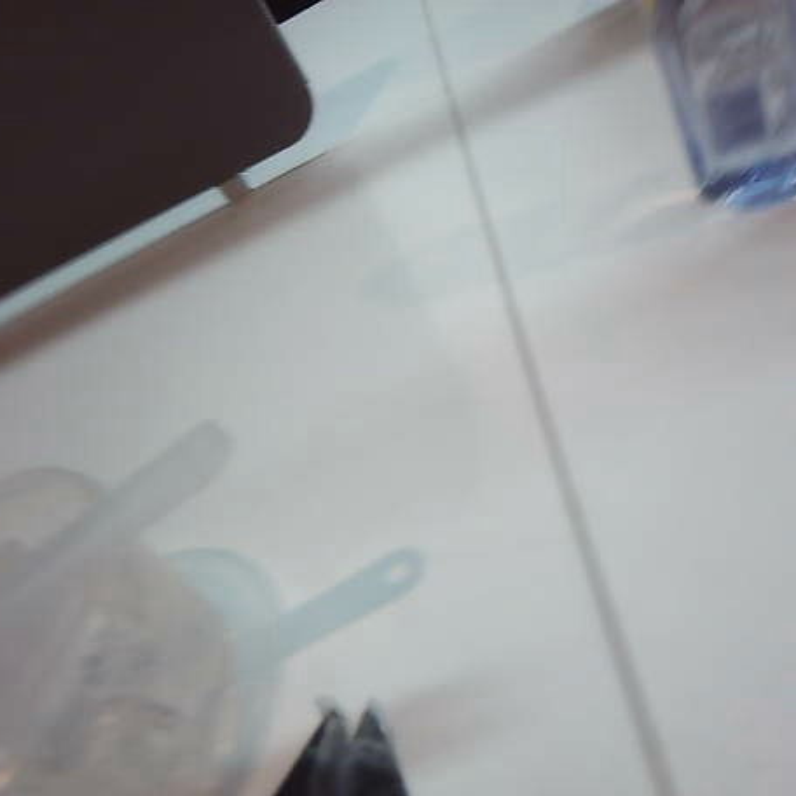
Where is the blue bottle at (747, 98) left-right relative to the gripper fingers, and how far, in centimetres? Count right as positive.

13.0

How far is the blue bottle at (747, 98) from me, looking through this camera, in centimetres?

31.6

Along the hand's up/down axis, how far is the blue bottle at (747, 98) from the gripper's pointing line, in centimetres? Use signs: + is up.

2.4

